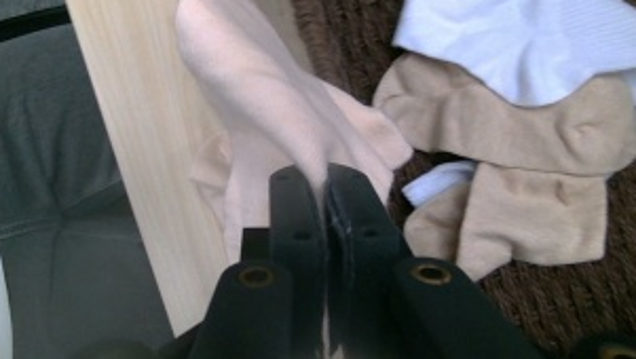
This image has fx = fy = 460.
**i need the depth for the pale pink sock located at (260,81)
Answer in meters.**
0.128

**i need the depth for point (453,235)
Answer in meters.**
0.297

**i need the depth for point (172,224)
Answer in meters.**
0.327

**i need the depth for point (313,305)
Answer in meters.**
0.082

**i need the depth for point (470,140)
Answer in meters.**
0.292

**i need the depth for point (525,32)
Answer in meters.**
0.302

